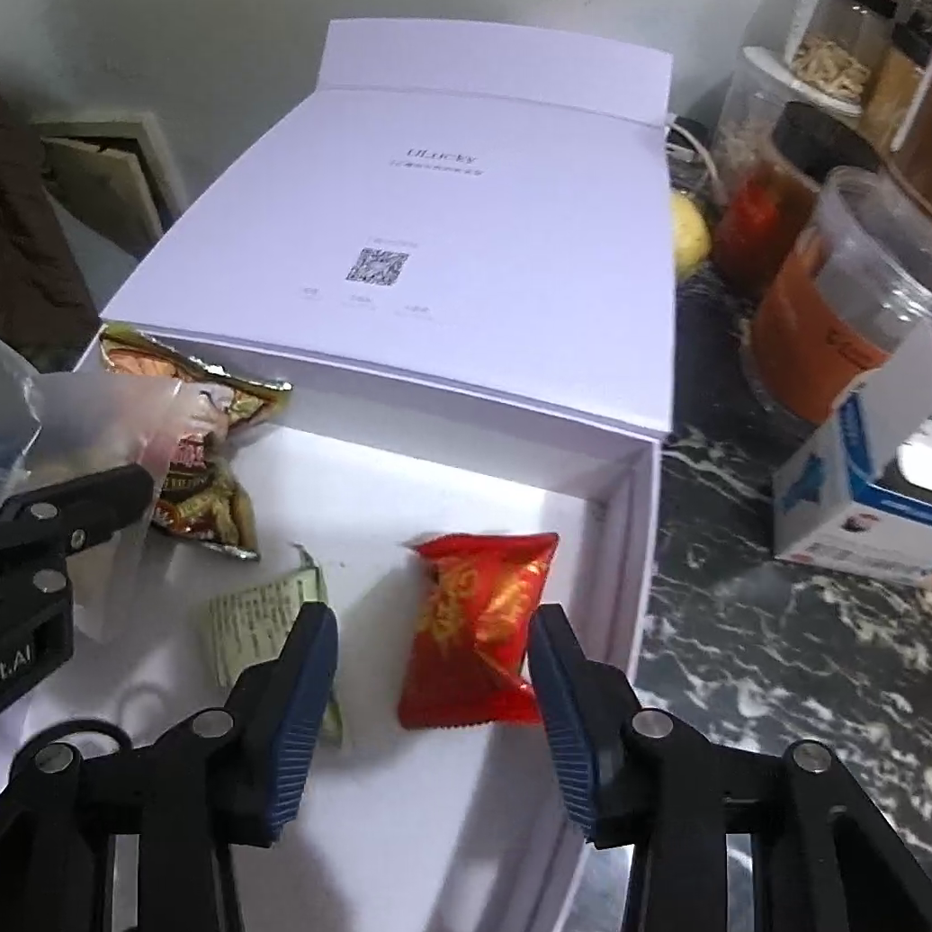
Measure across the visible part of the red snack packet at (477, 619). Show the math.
Physical size ≈ 6.2 cm
Endpoints: (468, 724), (486, 536)
Size in the image = √((486 − 468)² + (724 − 536)²) = 189 px
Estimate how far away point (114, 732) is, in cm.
17.2
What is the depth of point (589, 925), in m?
0.147
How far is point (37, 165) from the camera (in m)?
0.519
